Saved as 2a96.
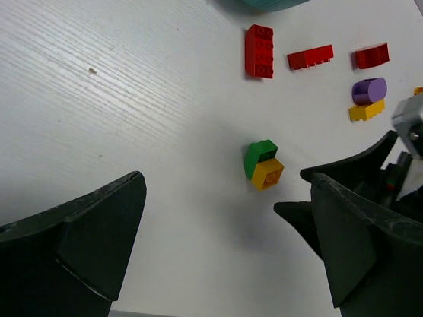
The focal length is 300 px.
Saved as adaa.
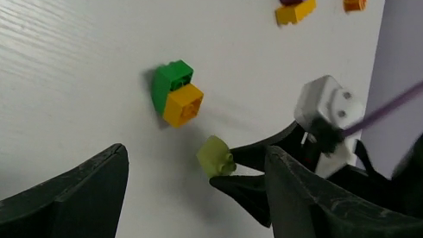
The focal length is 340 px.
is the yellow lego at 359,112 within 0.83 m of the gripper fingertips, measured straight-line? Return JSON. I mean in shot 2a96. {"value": true}
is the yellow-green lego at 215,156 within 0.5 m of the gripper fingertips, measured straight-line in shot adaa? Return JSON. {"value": true}
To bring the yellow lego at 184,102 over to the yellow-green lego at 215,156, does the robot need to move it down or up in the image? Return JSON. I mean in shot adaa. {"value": "down"}
